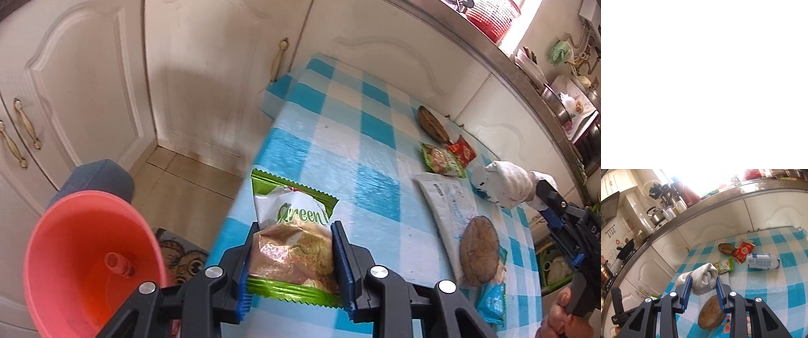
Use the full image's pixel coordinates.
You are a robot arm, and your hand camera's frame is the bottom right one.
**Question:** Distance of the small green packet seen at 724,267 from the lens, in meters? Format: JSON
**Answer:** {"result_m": 0.25}

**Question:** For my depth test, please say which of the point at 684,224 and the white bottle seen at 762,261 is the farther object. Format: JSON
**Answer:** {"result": "point at 684,224"}

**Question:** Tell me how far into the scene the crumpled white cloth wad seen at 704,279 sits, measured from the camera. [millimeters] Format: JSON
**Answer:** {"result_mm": 104}

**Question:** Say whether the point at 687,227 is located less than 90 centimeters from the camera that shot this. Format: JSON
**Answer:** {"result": true}

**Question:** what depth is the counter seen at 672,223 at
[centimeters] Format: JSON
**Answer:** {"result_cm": 45}

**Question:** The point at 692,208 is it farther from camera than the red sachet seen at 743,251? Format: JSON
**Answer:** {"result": true}

